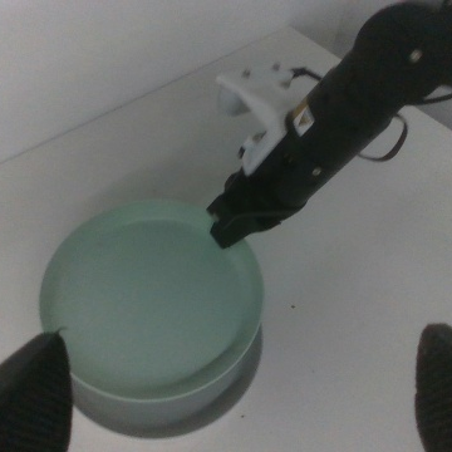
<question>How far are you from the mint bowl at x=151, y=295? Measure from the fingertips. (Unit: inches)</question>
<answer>about 15.2 inches</answer>
